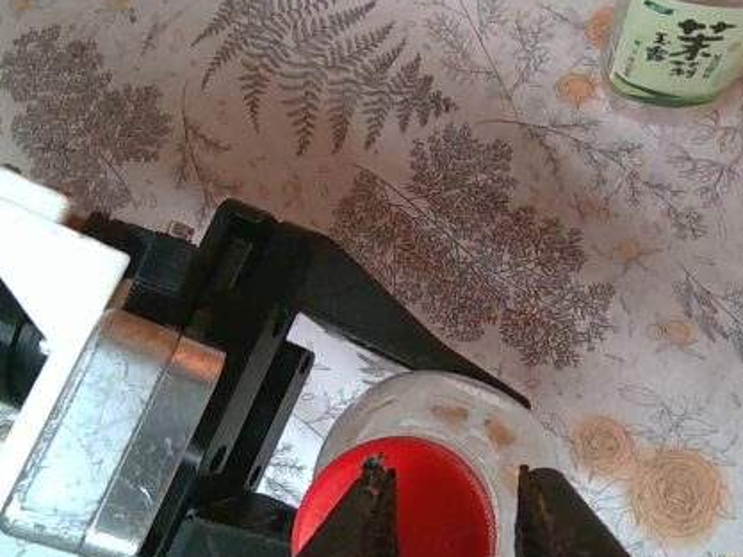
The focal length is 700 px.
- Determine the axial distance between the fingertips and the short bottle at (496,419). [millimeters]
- 64 millimeters
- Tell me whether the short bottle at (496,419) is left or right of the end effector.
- Right
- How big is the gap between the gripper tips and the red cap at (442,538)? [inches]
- 0.3 inches
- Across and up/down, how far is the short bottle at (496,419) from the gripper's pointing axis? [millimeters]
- Right 10 millimeters; down 36 millimeters
